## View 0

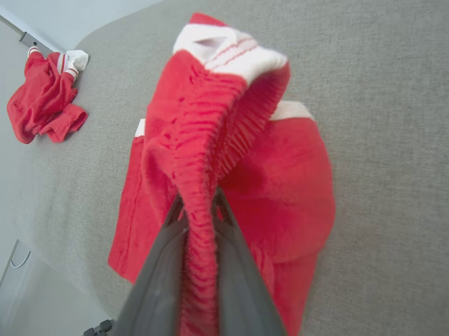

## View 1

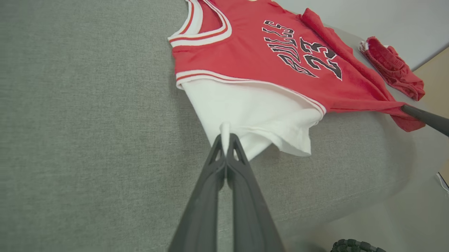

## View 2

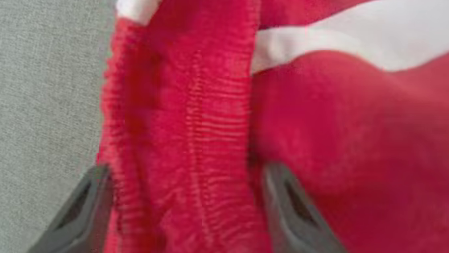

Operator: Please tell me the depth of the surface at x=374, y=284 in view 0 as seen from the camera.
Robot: 13.3 cm
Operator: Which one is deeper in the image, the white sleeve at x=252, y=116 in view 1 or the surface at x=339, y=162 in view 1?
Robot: The surface at x=339, y=162 in view 1
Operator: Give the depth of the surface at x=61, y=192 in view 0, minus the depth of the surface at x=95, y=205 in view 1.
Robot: 18.9 cm
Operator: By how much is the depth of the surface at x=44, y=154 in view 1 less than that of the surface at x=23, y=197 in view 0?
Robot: 26.2 cm
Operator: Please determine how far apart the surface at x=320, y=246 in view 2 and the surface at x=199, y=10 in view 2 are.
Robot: 6.9 cm
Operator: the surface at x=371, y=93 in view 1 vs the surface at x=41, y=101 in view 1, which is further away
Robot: The surface at x=371, y=93 in view 1
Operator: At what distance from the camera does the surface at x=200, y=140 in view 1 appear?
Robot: 16.2 cm
